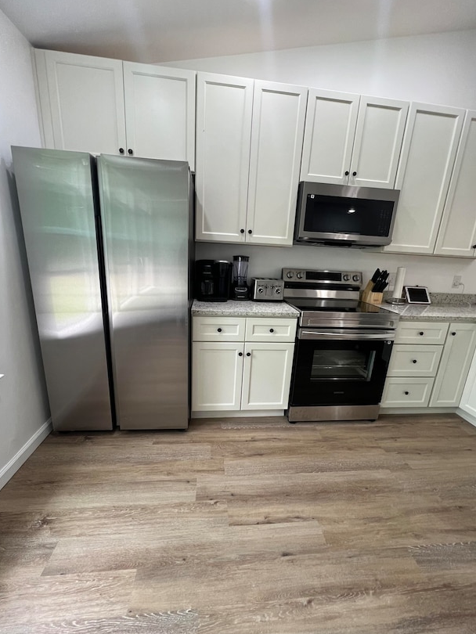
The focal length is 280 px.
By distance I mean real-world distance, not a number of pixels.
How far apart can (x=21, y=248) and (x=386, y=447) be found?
9.37 feet

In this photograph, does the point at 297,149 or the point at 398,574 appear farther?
the point at 297,149

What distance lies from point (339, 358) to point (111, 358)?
172 cm

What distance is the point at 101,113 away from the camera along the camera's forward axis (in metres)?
1.92

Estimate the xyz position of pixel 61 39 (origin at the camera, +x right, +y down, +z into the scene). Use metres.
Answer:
(-1.14, -1.78, 1.86)

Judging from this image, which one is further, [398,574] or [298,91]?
[298,91]

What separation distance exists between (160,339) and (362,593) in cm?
164

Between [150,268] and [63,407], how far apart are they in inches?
46.5

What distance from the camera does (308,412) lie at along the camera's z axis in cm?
229

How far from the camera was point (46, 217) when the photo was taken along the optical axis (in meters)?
1.66

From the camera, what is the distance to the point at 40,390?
197 cm

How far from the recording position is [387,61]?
2354 mm

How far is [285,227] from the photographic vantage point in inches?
89.4

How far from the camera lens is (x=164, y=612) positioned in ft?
3.49

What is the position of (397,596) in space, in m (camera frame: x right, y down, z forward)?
(0.67, 1.17, 1.15)

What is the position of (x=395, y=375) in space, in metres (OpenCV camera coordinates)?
(1.34, 0.50, 2.37)

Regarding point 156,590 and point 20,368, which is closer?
point 156,590

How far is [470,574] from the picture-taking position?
4.09 feet

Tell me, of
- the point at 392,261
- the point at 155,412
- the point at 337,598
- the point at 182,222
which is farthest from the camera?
the point at 392,261

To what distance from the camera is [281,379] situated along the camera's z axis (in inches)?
87.5

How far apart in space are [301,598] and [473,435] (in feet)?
6.72

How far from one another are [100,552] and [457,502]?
1958mm

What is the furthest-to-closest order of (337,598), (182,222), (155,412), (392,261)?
(392,261) > (155,412) > (182,222) > (337,598)
